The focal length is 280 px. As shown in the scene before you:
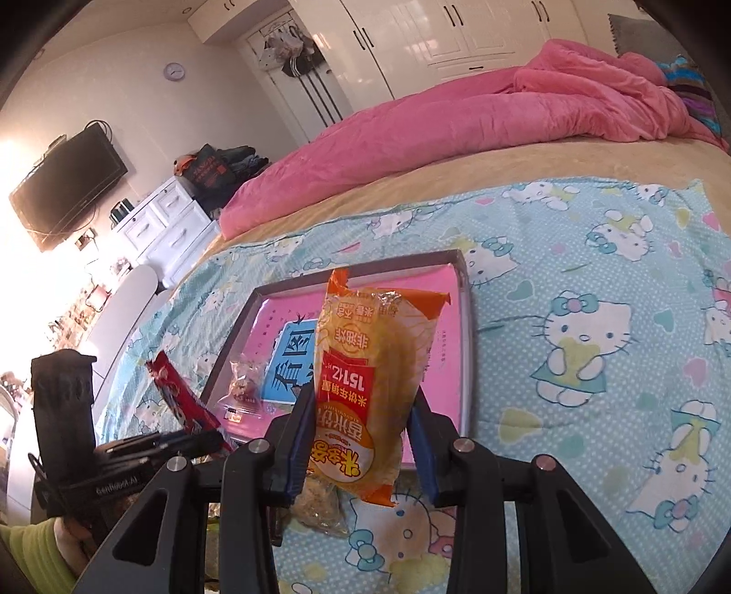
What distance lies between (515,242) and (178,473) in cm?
35.7

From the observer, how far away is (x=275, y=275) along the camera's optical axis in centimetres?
45.5

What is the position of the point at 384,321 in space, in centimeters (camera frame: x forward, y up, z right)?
(9.8, -0.1, 0.7)

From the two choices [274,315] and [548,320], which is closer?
[548,320]

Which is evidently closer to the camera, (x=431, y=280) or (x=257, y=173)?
(x=431, y=280)

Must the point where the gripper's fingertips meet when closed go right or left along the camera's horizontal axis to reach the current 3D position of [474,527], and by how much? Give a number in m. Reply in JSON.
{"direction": "right", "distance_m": 0.024}

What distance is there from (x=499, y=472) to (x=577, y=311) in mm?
220

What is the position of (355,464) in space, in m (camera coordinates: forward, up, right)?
(0.103, -0.058, -0.003)

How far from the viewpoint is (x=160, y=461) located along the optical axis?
132mm

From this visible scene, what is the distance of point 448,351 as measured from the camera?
0.25 m

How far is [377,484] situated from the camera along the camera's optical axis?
106 millimetres

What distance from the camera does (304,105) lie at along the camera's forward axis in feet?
8.37

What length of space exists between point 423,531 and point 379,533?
0.04 m

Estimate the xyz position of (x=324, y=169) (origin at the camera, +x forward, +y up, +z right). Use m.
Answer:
(0.589, 0.353, -0.090)

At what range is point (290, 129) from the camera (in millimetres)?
2824

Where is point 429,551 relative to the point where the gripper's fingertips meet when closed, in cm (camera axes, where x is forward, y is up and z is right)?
(1.6, -12.9, 4.7)

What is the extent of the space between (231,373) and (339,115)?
10.978 feet

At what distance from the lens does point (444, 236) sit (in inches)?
13.97

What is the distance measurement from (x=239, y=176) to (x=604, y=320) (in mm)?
2293

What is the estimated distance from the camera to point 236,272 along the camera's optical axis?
21.93 inches

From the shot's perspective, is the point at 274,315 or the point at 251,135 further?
the point at 251,135

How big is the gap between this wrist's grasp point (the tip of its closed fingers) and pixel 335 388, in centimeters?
2.8

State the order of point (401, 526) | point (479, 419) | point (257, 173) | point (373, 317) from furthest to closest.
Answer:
point (257, 173) → point (479, 419) → point (401, 526) → point (373, 317)

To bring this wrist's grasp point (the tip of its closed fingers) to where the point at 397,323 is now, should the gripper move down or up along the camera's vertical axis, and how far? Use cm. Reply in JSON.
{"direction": "up", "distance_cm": 3.5}

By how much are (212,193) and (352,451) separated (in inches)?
83.27

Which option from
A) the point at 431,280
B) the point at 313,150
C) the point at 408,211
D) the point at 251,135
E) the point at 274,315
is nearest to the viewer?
the point at 431,280

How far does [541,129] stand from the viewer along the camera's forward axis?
0.42 metres
